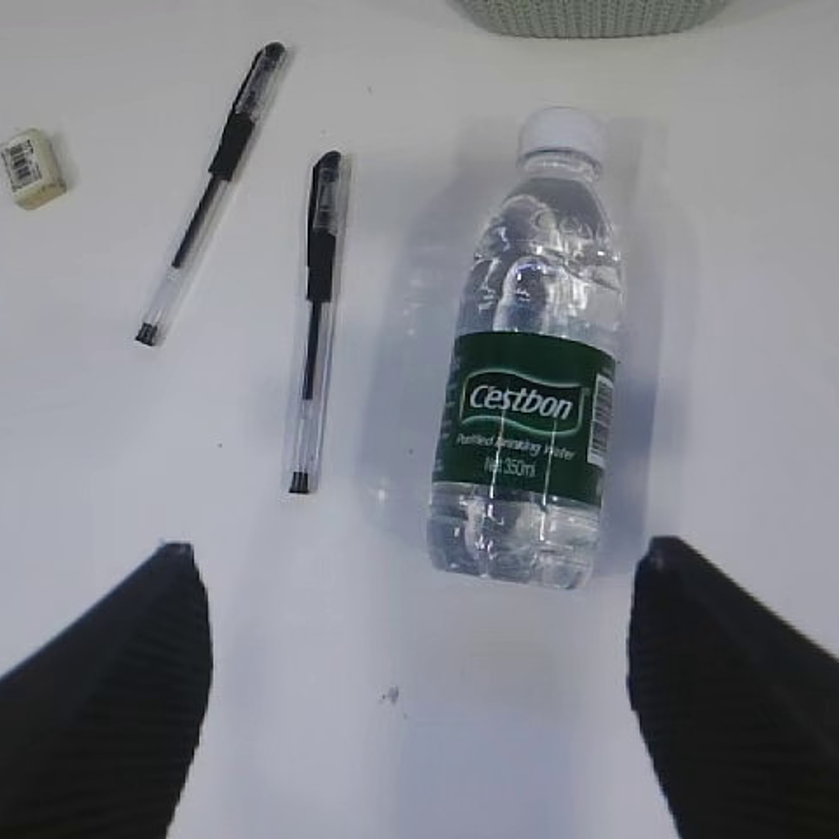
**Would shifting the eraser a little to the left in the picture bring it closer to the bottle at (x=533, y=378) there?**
no

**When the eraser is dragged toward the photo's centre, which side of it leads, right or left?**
right

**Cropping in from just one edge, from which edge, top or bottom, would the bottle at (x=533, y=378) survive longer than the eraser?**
top

